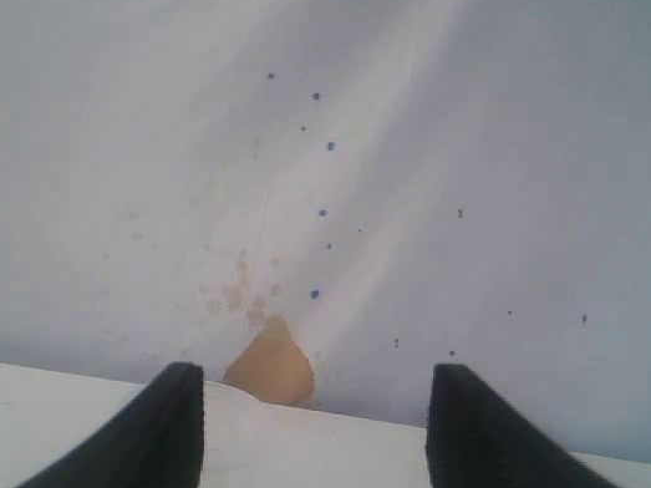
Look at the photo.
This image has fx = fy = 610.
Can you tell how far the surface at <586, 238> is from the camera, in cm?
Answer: about 75.3 cm
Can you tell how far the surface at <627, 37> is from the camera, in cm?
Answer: about 70.6 cm
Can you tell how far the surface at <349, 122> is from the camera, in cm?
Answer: about 68.7 cm
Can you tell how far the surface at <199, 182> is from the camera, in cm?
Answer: about 67.9 cm
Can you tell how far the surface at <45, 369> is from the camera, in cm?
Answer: about 69.8 cm
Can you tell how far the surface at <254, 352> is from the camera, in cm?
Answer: about 72.6 cm
